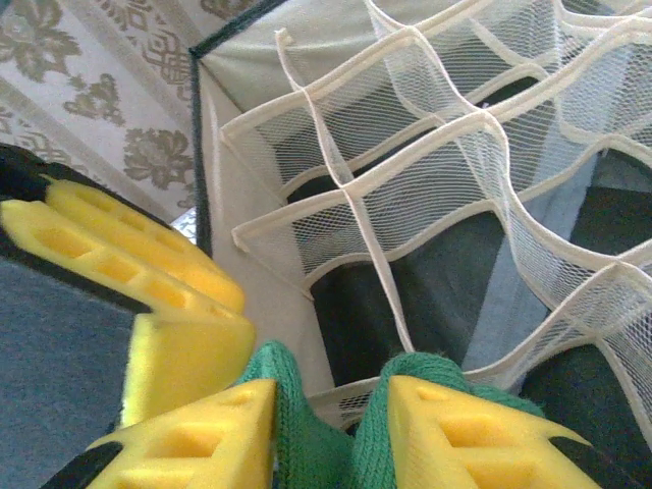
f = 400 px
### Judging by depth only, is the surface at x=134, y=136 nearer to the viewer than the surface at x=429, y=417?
No

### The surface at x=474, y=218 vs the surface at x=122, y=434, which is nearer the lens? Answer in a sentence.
In the comparison between the surface at x=474, y=218 and the surface at x=122, y=434, the closer to the camera is the surface at x=122, y=434.

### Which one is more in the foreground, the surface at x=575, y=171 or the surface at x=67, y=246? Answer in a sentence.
Measured from the camera, the closer of the surface at x=575, y=171 and the surface at x=67, y=246 is the surface at x=67, y=246.

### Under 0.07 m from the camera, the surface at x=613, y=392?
No

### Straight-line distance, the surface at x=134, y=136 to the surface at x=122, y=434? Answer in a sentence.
A straight line from the surface at x=134, y=136 to the surface at x=122, y=434 would be 0.354 m long.

